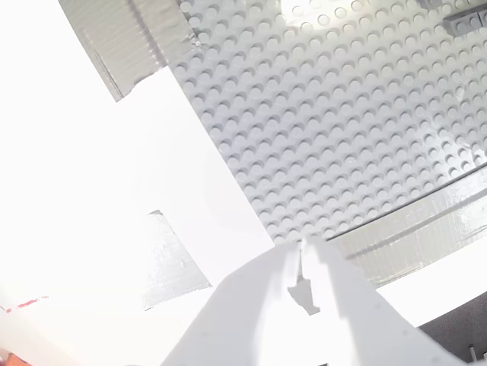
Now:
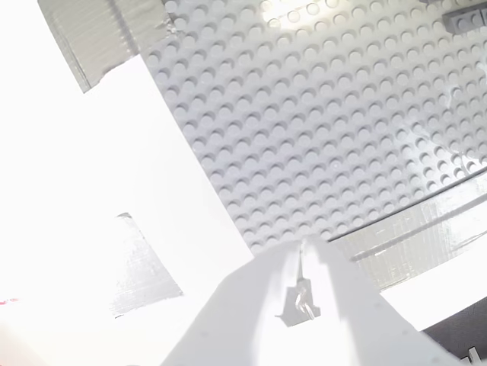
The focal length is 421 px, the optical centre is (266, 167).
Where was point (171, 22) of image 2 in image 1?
[195, 36]
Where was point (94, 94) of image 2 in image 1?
[126, 103]
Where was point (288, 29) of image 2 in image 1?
[301, 39]
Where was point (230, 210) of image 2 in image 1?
[255, 205]
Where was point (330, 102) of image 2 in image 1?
[343, 104]
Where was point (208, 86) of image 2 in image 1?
[232, 93]
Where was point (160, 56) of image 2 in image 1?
[187, 66]
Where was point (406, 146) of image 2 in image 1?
[415, 142]
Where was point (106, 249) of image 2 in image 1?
[140, 245]
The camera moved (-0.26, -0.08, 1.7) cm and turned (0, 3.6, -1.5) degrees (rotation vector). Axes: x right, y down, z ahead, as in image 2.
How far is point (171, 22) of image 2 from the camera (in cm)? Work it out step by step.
Same point in image 1: (195, 36)
Lens distortion: too large to triangulate
Depth by eye ≈ 14.8 cm
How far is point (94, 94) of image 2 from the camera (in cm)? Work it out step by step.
Same point in image 1: (126, 103)
Lens distortion: too large to triangulate
Depth by eye ≈ 15.9 cm
